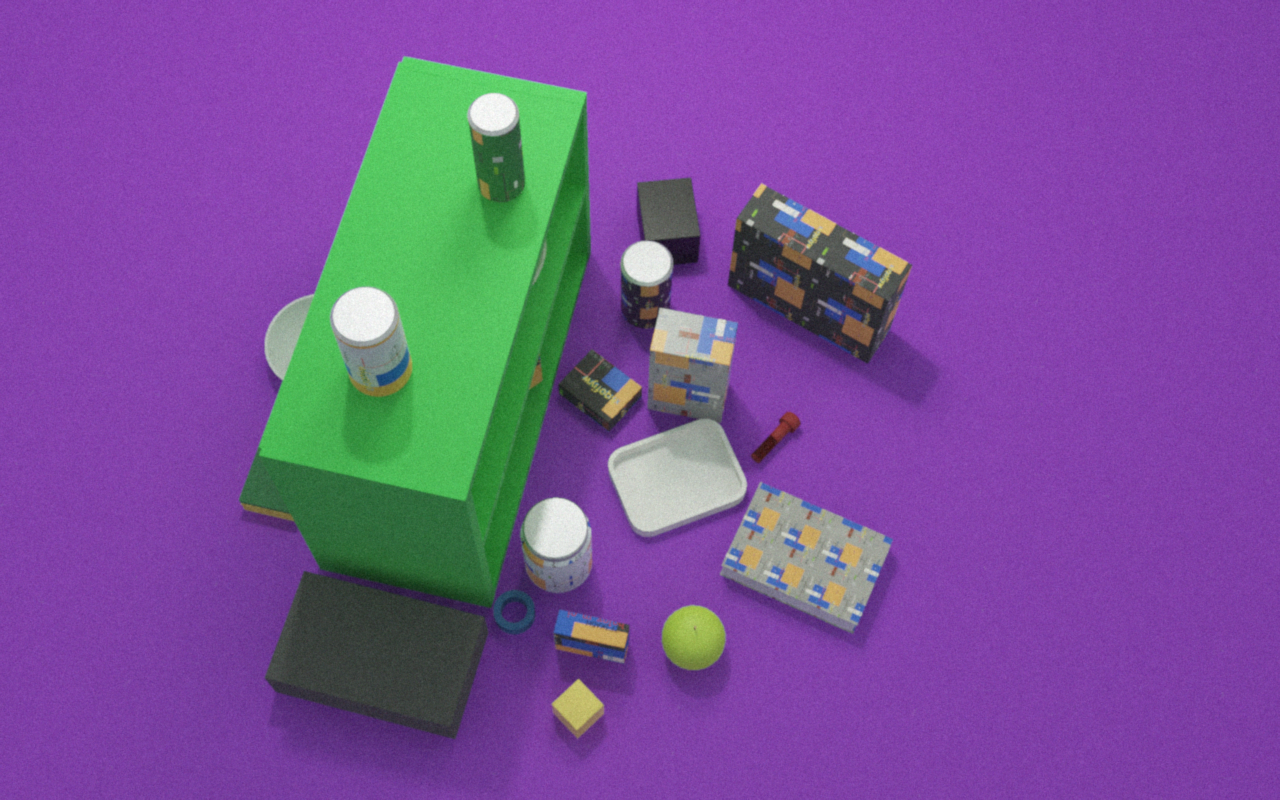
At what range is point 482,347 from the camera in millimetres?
1618

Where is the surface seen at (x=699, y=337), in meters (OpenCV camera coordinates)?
(0.071, -0.074, 1.838)

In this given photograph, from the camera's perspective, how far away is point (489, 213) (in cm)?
168.8

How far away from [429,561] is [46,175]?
841 millimetres

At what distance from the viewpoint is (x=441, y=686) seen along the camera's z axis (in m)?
1.759

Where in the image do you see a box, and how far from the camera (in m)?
(690,364), 1.842 m

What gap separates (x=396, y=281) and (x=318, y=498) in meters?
0.246

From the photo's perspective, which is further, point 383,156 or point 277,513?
point 277,513

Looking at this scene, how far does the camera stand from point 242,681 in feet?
5.985

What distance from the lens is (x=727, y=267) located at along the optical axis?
6.799 ft

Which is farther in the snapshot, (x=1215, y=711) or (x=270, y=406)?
(x=270, y=406)

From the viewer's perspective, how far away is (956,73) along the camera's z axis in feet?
7.262

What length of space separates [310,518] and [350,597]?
0.452ft

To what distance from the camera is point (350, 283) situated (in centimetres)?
164.8

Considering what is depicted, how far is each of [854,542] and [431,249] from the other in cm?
62.5

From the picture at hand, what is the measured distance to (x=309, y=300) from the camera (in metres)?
2.007

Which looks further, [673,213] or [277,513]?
[673,213]

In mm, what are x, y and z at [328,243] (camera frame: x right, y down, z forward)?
(-420, -211, 2079)
